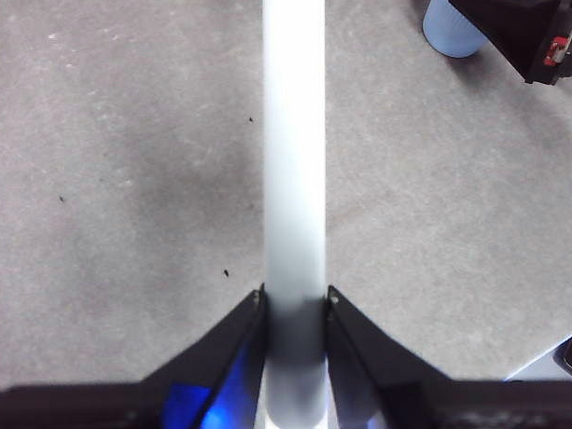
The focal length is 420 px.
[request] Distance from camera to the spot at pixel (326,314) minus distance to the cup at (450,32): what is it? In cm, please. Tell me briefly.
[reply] Roughly -23.2 centimeters.
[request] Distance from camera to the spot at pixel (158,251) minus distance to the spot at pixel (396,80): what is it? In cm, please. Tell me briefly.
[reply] Roughly -6.7 centimeters.
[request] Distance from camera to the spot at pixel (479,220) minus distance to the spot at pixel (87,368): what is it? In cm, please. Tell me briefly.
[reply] Roughly 6.2 centimeters.
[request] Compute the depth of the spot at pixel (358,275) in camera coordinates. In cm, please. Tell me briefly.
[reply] 30.6 centimeters or so.
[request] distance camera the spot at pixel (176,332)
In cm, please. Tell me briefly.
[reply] 28.0 centimeters from the camera.
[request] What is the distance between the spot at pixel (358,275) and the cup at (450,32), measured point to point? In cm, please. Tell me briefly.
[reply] About 21.9 centimeters.
